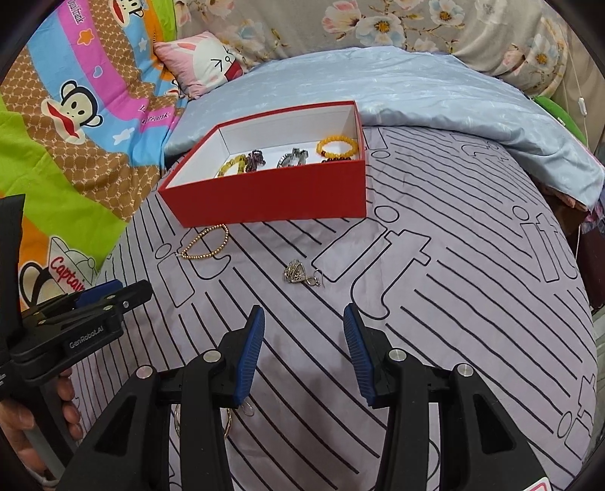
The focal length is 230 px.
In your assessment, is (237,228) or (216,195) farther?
(237,228)

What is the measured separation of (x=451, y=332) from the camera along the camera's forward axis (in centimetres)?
14.4

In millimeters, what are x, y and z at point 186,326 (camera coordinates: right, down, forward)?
(-111, 68, 194)

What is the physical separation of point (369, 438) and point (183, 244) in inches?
10.82

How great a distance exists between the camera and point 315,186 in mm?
203

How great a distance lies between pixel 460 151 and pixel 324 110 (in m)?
0.215

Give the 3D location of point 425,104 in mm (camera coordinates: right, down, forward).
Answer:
(225, -278, 324)

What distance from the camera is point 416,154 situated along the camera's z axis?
0.276 metres

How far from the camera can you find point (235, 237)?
246 mm

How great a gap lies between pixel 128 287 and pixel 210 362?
13.1 cm

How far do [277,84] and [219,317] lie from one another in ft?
2.092

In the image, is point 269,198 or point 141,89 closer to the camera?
point 269,198

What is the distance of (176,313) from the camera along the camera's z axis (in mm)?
204

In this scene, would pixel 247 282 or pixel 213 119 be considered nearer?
pixel 247 282

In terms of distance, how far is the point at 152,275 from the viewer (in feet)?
0.785

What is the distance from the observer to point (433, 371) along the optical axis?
7.0cm

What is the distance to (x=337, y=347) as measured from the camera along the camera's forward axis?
0.161 m
